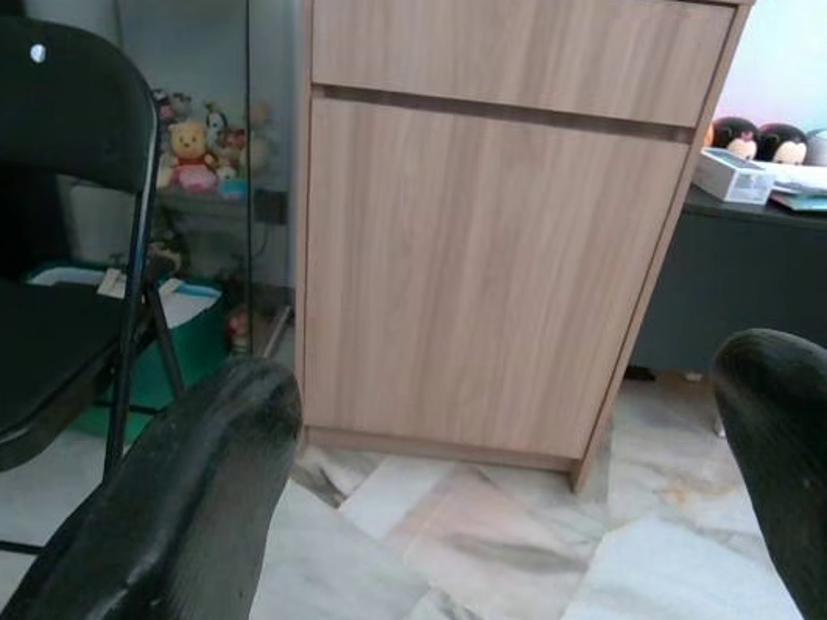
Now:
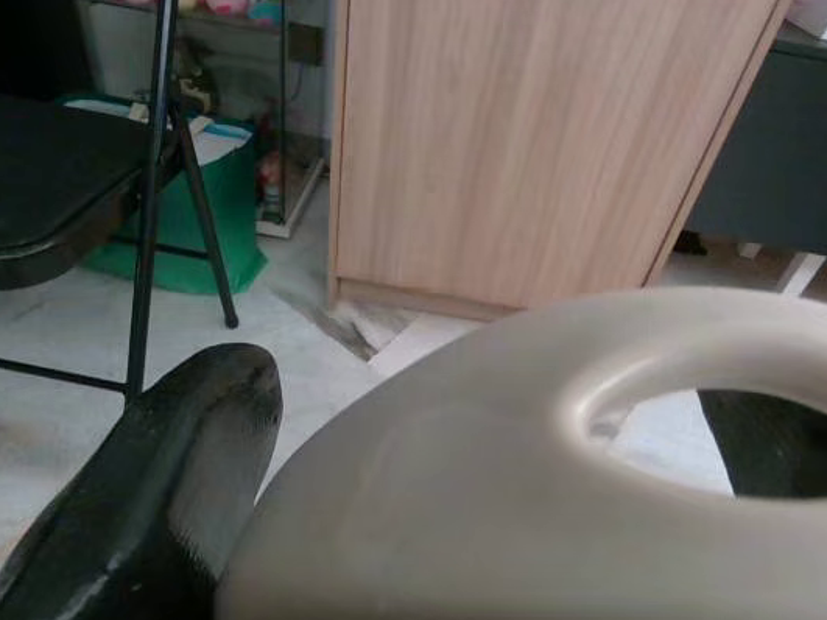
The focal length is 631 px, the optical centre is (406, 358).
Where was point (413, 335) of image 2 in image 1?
[381, 478]
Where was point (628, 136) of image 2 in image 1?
[567, 290]
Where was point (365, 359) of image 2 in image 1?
[334, 505]
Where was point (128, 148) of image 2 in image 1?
[103, 328]
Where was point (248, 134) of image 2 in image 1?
[217, 293]
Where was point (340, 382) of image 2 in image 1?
[310, 532]
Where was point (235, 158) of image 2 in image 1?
[205, 317]
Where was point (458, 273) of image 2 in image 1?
[421, 417]
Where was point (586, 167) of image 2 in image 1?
[532, 317]
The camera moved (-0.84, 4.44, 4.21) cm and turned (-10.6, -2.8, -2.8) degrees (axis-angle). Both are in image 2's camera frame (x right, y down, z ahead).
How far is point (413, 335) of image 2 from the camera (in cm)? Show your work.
Same point in image 1: (381, 478)
Lens distortion: small
Without the rotation = (381, 478) rotated by (10.6, 2.8, 2.8) degrees = (409, 359)
Parallax in y = 359 − 335 = 24 px
Pixels from centre = 359 − 358 = 1 px
Depth = (focal length × move down − pixels from centre × move ahead) / parallax = (631 × 4.44 − 1 × 4.21) / 24 = (2801.64 − 4.21) / 24 = 2797.43 / 24 = 116.6 cm
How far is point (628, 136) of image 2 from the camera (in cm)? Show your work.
Same point in image 1: (567, 290)
Lens distortion: small
Without the rotation = (567, 290) rotated by (10.6, 2.8, 2.8) degrees = (613, 176)
Parallax in y = 176 − 136 = 40 px
Pixels from centre = 176 − 358 = -182 px
Depth = (focal length × move down − pixels from centre × move ahead) / parallax = (631 × 4.44 − (-182) × 4.21) / 40 = (2801.64 − (-766.22)) / 40 = 3567.86 / 40 = 89.2 cm
